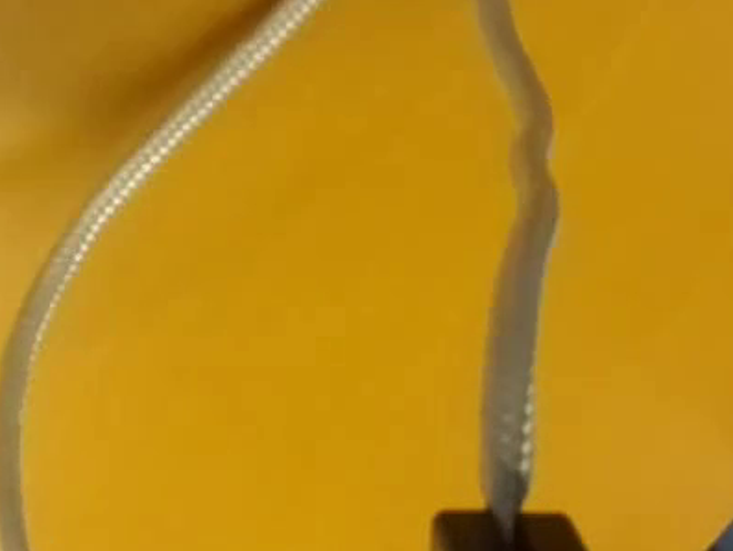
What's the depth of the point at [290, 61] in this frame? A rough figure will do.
29 cm, roughly.

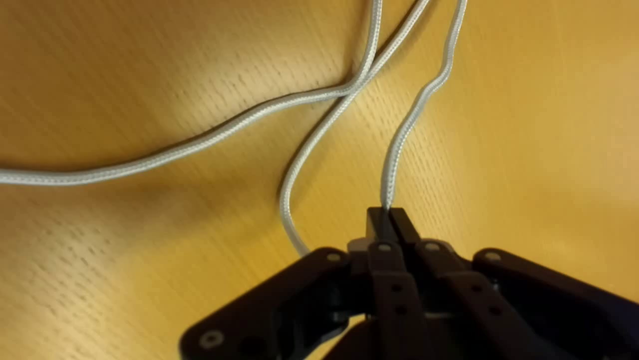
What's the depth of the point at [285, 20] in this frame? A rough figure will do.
20 cm, roughly.

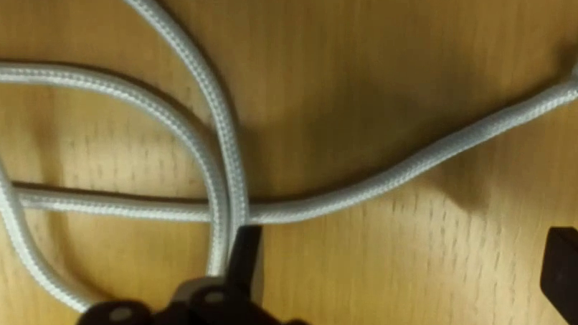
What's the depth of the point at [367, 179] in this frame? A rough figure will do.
19 cm, roughly.

